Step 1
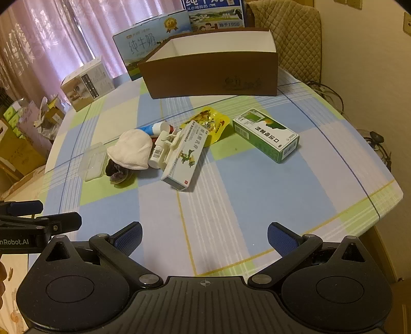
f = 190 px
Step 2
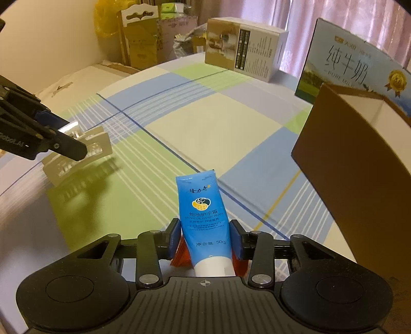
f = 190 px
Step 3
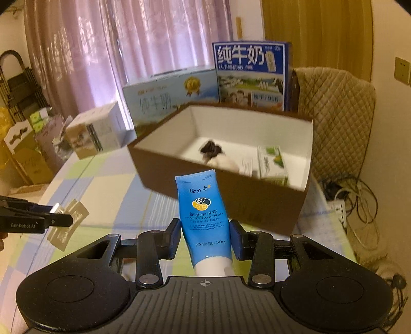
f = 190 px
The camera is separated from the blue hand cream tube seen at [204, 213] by 0.132 meters.
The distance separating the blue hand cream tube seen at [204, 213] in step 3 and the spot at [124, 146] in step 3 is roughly 0.576 meters.
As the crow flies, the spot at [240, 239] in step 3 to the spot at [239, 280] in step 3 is 0.045 meters.
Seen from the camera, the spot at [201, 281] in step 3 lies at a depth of 0.057 meters.
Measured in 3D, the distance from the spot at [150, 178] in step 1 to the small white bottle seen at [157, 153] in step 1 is 0.048 meters.
